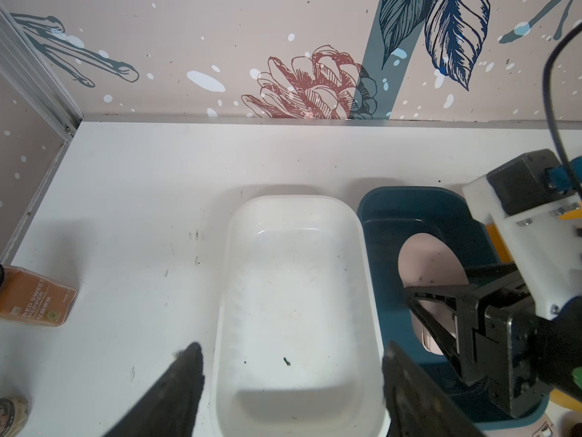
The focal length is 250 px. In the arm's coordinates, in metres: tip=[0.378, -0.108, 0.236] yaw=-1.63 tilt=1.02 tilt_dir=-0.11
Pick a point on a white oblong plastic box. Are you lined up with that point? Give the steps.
White oblong plastic box: at (298, 370)
Spot straight below the gripper: (275, 367)
Error right in the picture ≈ 0.027 m
Error up in the picture ≈ -0.003 m
Picture right, in the arm's axes = (cos(yaw), sin(yaw)) = (cos(-1.63), sin(-1.63)) = (-0.059, -0.998)
Picture up, in the arm's axes = (-sin(yaw), cos(yaw)) = (0.998, -0.059)
Move = error right × picture right + error up × picture up = 0.027 × (-0.059, -0.998) + (-0.003) × (0.998, -0.059) = (-0.005, -0.027) m
Goal = tip + move = (0.378, -0.108) + (-0.005, -0.027) = (0.373, -0.135) m
Length of the move = √((-0.005)² + (-0.027)²) = 0.027 m
Lined up (within 0.02 m)? 0.027 ≥ 0.02, so no
